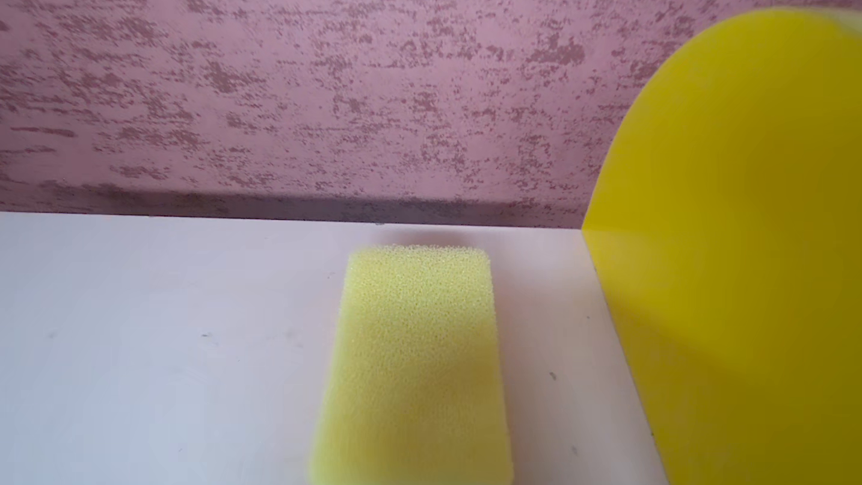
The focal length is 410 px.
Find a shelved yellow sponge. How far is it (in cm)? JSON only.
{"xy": [414, 381], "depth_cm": 15.5}
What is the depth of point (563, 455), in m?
0.166
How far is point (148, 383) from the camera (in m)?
0.184
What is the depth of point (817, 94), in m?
0.100
